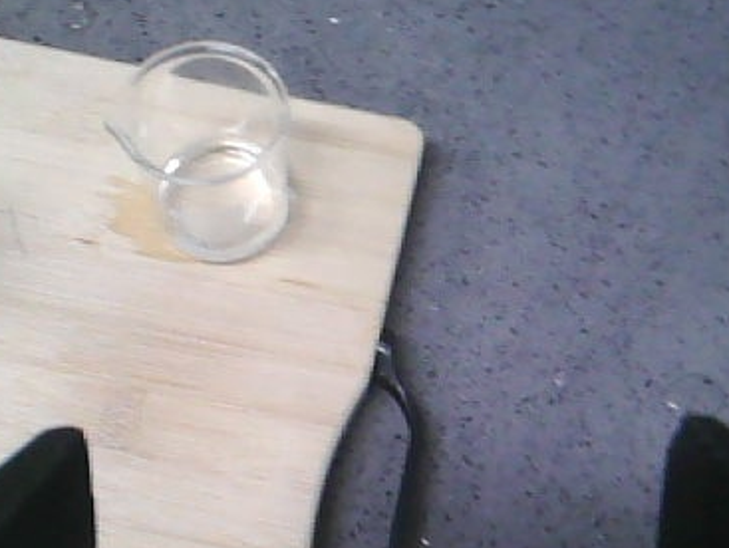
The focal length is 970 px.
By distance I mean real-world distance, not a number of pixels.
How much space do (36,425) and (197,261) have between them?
0.070 metres

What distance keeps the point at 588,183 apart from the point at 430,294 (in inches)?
3.01

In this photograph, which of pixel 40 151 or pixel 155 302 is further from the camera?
pixel 40 151

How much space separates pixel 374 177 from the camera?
33.7cm

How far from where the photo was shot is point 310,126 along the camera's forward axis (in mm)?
345

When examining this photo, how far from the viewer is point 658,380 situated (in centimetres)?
32.8

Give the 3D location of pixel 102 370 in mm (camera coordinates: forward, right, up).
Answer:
(305, -81, -29)

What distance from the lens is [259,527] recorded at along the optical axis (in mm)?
286

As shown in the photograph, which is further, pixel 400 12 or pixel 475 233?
pixel 400 12

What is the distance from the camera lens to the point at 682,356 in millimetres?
333

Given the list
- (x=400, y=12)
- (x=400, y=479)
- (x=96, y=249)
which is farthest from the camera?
(x=400, y=12)

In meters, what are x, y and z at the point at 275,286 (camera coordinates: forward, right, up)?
(0.319, -0.029, -0.004)

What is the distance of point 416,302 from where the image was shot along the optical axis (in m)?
0.338

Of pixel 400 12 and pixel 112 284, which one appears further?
pixel 400 12

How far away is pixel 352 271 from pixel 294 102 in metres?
0.070

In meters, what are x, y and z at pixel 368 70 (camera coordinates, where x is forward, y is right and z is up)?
(0.379, 0.002, 0.080)

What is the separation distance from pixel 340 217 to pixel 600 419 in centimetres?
11.0

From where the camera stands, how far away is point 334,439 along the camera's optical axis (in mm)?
298

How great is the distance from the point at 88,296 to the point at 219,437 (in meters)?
0.064

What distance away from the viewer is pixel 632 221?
1.162ft

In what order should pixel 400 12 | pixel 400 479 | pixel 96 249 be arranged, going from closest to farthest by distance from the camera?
pixel 400 479 → pixel 96 249 → pixel 400 12

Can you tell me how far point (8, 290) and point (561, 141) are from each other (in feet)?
0.667

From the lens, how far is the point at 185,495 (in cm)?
29.0
